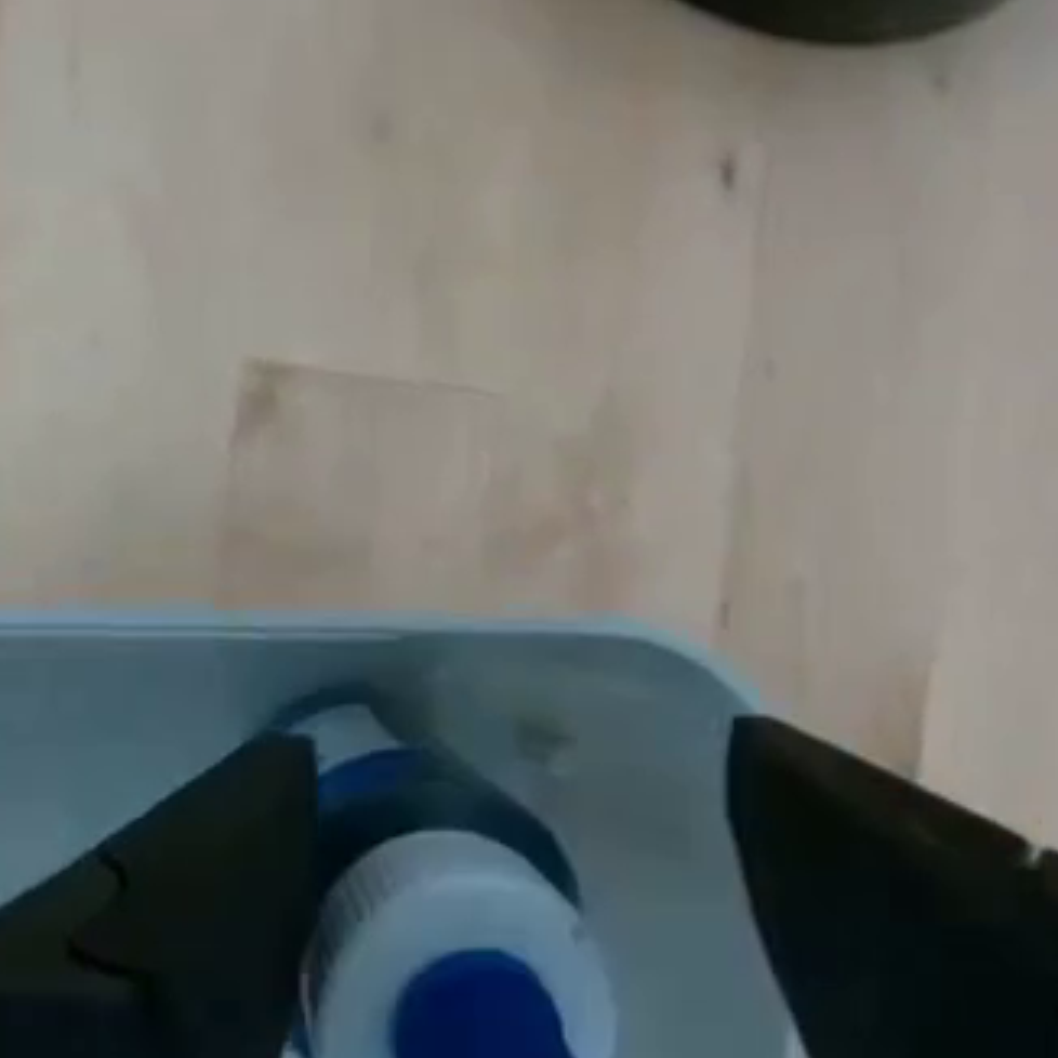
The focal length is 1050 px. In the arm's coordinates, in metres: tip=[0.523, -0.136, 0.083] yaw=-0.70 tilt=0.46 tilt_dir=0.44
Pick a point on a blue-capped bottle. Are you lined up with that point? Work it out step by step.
Blue-capped bottle: pixel (439, 959)
Where the gripper would land: (401, 708)
Offset right in the picture ≈ -0.013 m, ignoring height (the point only appears right of the landing spot because of the viewpoint)
Offset up in the picture ≈ -0.016 m
Picture right, in the arm's axes = (cos(yaw), sin(yaw)) = (cos(-0.70), sin(-0.70)) = (0.765, -0.644)
Picture up, in the arm's axes = (-sin(yaw), cos(yaw)) = (0.644, 0.765)
Move = offset right × picture right + offset up × picture up = -0.013 × (0.765, -0.644) + (-0.016) × (0.644, 0.765) = (-0.020, -0.004) m
Target = tip + move = (0.523, -0.136) + (-0.020, -0.004) = (0.503, -0.140) m
Length of the move = √((-0.020)² + (-0.004)²) = 0.02040 m
Lined up (within 0.02 m)? 0.02040 ≥ 0.02, so no
